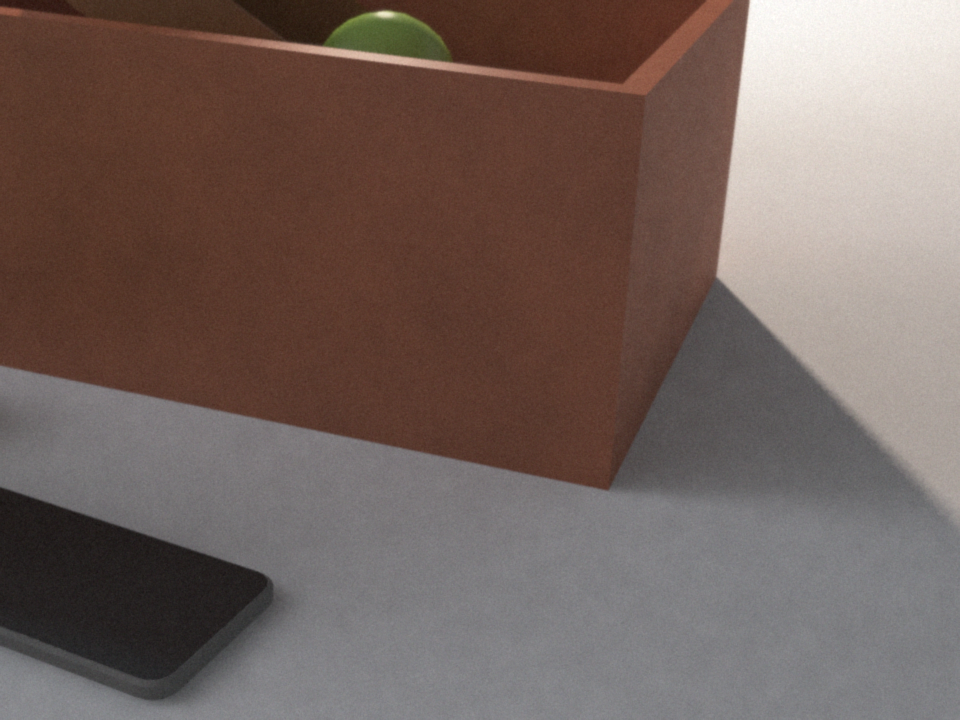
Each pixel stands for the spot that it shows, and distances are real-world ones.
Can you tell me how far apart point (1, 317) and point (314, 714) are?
29.9 centimetres

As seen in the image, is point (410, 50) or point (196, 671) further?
point (410, 50)

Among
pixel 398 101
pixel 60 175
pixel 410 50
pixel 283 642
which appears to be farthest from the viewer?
pixel 410 50

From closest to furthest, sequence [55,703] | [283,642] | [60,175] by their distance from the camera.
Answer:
[55,703] < [283,642] < [60,175]

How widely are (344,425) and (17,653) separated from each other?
188mm

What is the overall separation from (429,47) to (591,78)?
0.144m

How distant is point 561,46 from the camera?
779 mm

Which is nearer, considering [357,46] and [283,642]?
[283,642]

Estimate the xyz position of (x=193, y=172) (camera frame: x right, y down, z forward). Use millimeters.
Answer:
(-121, -79, 596)

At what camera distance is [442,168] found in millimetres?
558

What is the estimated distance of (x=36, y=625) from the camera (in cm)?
48.1

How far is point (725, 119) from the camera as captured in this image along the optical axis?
2.414ft

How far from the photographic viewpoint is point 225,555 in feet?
1.765

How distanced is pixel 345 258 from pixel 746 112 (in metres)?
0.634

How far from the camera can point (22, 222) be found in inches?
25.03

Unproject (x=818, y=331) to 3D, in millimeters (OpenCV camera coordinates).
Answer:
(181, -15, 751)

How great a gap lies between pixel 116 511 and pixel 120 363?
108 mm

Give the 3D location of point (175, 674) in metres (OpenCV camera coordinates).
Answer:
(-0.100, 0.103, 0.461)

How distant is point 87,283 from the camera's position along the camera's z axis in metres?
0.638

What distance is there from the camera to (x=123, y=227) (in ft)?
2.031

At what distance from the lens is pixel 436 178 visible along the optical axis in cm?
56.0

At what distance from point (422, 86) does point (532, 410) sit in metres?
0.142

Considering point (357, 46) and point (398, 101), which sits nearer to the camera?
point (398, 101)
